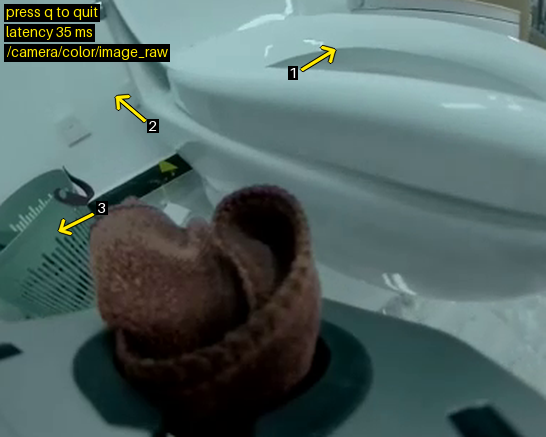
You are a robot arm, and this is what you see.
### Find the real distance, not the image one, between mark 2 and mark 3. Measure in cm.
45.5

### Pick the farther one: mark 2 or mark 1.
mark 2

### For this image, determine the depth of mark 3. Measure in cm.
30.0

